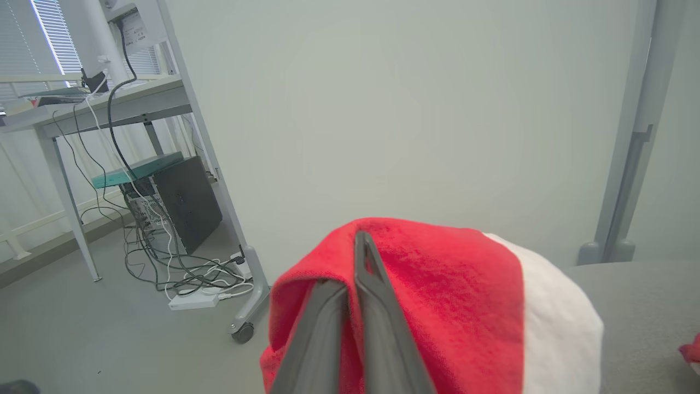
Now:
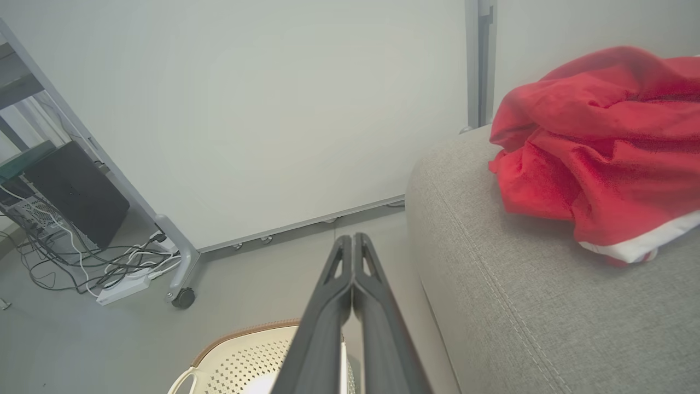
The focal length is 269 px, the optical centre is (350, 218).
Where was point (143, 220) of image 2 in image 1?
[229, 236]
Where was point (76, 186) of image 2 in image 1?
[187, 195]
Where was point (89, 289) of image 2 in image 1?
[166, 289]
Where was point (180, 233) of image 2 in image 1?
[260, 267]
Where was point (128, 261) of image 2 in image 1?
[205, 274]
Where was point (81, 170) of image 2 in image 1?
[195, 181]
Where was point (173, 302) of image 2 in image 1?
[233, 334]
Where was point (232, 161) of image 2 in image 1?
[329, 217]
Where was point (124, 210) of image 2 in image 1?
[217, 222]
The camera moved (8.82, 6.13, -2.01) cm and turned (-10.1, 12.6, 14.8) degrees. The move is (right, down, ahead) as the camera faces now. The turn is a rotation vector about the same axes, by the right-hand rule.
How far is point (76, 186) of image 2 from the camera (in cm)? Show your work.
Match in image 1: (187, 195)
Lens distortion: too large to triangulate
Estimated depth ≈ 130.1 cm
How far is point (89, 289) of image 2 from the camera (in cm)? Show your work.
Match in image 1: (166, 289)
Lens distortion: too large to triangulate
Estimated depth ≈ 104.5 cm
